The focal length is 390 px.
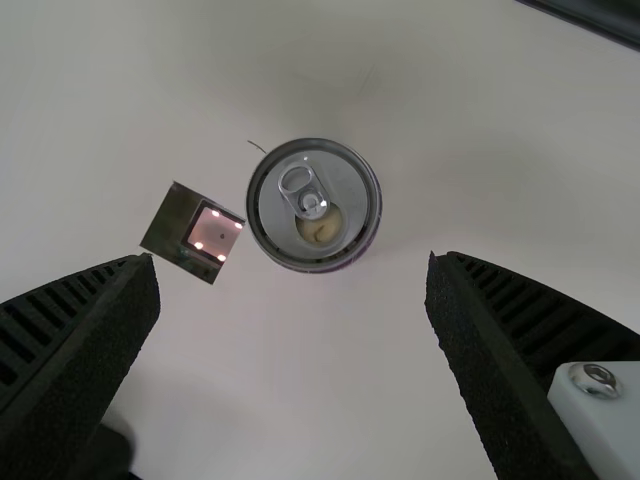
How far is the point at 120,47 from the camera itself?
33.6 cm

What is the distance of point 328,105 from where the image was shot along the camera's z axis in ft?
1.034

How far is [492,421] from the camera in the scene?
75mm

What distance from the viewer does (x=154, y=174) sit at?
32.5 centimetres

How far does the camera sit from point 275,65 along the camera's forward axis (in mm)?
322

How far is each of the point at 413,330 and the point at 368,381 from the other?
0.052 meters

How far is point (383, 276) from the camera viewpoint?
11.92 inches

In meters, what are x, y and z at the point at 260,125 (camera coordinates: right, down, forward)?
(-0.049, -0.093, 0.319)

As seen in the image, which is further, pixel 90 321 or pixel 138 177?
pixel 138 177

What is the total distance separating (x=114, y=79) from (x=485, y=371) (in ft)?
1.213

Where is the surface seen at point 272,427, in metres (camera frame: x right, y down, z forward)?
(-0.037, 0.146, 0.303)

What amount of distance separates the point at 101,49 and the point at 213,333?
26.3 cm

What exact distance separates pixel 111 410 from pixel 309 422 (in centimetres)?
16.2

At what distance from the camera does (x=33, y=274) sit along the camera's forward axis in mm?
330

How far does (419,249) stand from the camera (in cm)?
30.1

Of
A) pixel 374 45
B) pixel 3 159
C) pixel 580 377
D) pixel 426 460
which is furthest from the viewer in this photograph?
pixel 3 159

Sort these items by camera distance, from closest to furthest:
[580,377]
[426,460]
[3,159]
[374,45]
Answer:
1. [580,377]
2. [426,460]
3. [374,45]
4. [3,159]

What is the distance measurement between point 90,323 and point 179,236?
0.249 metres

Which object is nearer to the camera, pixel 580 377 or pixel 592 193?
pixel 580 377

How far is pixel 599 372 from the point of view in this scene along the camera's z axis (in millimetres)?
64

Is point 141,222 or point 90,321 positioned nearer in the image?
point 90,321

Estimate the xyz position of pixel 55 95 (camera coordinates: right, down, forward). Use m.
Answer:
(-0.231, -0.125, 0.338)

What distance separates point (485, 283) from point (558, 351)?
27 mm
